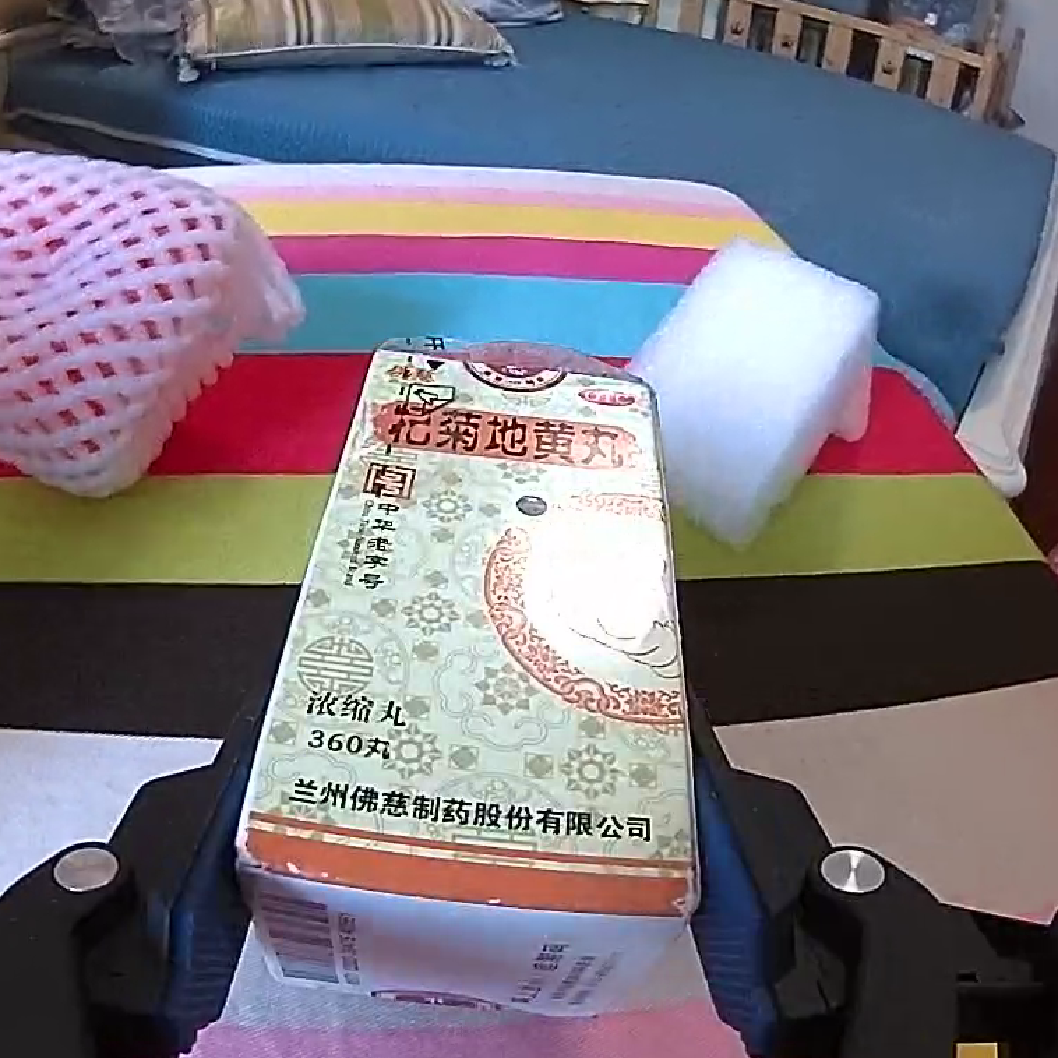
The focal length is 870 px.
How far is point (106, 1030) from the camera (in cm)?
6.2
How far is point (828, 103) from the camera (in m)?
1.451
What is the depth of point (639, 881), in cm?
8.7
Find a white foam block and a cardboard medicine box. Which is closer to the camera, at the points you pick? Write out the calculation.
White foam block: pixel (760, 363), depth ≈ 21.9 cm
Cardboard medicine box: pixel (465, 824), depth ≈ 9.0 cm
Compare the depths: 9.0 < 21.9
Closer to the camera: cardboard medicine box
